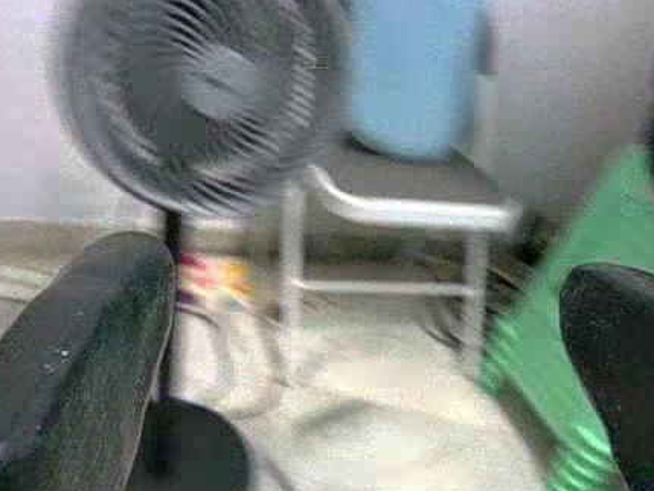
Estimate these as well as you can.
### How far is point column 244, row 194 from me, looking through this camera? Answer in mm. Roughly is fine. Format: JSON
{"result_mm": 634}

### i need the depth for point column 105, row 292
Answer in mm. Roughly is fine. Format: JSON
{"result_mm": 75}

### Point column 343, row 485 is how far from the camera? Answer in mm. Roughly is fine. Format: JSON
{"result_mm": 1007}

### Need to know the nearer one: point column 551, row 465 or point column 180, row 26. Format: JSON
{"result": "point column 180, row 26"}

